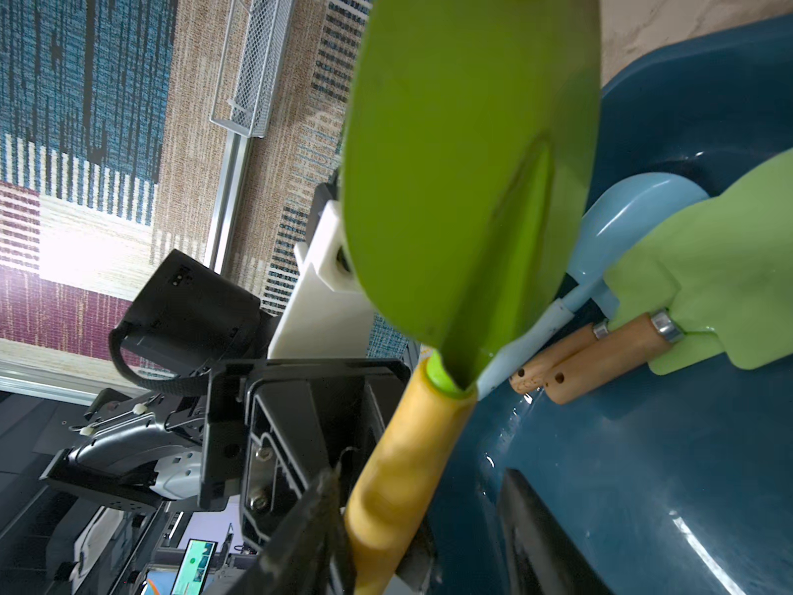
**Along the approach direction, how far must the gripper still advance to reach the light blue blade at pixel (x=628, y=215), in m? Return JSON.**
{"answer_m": 0.154}

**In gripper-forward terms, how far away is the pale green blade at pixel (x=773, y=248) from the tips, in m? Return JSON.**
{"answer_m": 0.079}

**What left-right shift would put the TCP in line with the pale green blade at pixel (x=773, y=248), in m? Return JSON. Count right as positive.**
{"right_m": 0.156}

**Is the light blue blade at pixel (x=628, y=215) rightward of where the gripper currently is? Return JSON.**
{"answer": true}

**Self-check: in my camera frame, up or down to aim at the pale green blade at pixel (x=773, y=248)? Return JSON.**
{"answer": "up"}

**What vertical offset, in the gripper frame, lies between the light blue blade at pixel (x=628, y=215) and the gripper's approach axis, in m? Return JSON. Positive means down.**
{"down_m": -0.034}

